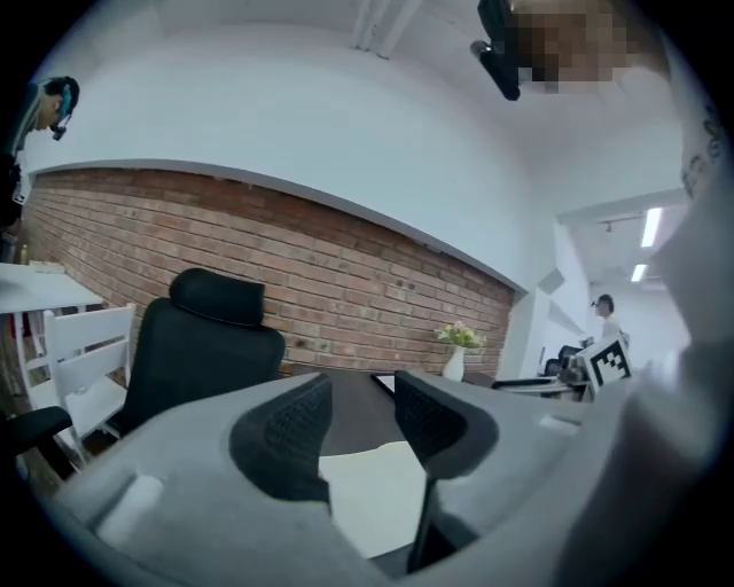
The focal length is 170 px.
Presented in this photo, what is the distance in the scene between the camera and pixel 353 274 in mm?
755

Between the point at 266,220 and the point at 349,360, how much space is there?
704 mm

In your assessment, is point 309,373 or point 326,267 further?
point 326,267

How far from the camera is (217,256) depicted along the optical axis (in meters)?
0.564

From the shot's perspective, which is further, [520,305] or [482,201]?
[520,305]

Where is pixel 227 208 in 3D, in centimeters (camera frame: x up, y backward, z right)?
(34.4, -57.1, -58.4)

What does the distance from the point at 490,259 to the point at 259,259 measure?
3.848ft

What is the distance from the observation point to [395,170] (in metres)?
0.659

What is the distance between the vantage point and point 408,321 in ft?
2.795

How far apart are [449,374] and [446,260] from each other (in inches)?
24.47

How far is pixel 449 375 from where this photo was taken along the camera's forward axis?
785mm

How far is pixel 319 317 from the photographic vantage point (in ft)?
2.316

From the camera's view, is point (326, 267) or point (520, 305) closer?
point (326, 267)

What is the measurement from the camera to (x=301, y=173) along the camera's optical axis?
541 mm

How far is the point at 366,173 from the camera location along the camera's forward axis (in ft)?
2.032

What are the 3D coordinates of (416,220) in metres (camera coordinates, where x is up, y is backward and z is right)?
(0.297, -0.697, 0.215)

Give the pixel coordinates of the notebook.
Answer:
[374,494]

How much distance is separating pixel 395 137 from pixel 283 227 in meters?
0.669
